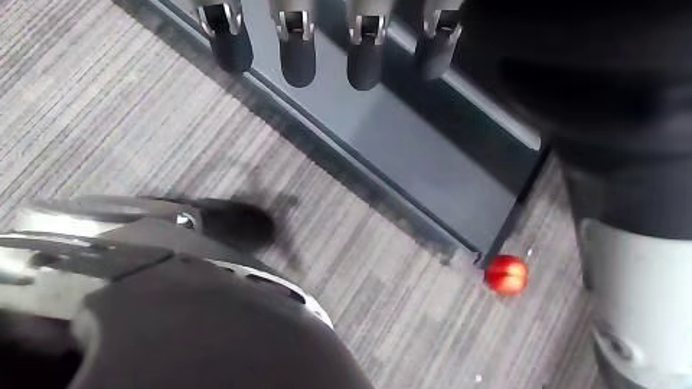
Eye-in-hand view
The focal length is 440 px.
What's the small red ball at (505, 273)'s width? 5.9cm
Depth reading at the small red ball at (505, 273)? 64.2cm
